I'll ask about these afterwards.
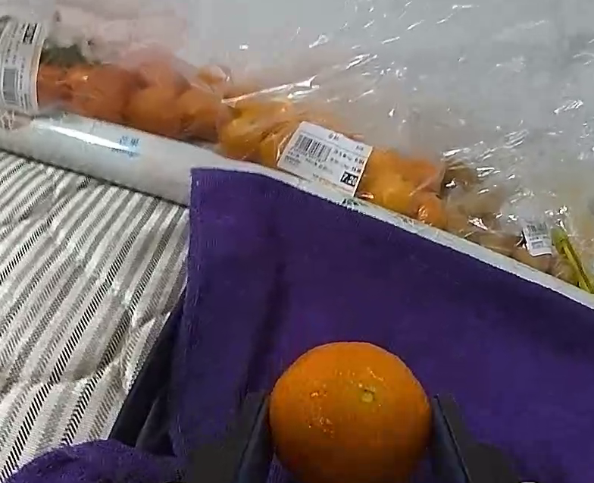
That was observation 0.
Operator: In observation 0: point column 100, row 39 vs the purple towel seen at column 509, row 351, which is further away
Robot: point column 100, row 39
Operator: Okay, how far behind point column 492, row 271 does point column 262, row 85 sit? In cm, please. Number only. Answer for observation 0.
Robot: 9.8
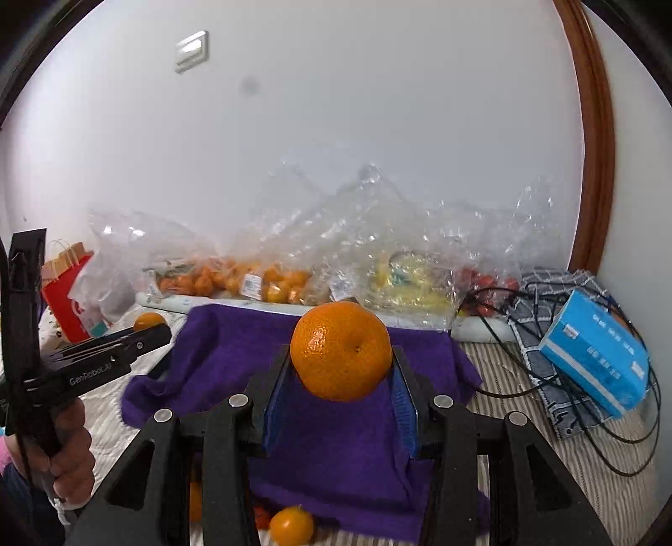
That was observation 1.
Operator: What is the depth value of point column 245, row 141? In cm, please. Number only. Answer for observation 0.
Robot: 31.0
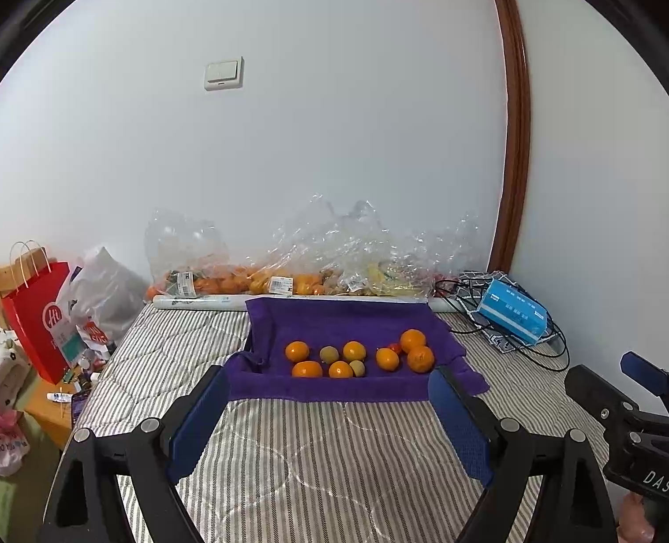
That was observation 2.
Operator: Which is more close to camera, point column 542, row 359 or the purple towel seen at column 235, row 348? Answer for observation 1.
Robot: point column 542, row 359
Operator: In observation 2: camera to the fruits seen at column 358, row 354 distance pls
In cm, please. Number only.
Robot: 39.2
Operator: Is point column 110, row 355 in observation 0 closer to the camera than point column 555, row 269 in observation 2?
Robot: Yes
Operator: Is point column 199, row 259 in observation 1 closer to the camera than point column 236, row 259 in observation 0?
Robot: No
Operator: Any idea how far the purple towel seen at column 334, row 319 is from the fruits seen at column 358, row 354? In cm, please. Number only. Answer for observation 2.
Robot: 12.1
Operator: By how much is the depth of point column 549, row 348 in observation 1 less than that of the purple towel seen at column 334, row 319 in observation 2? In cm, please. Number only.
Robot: 29.0
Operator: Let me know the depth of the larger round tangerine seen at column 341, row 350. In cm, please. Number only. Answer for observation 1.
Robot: 9.6
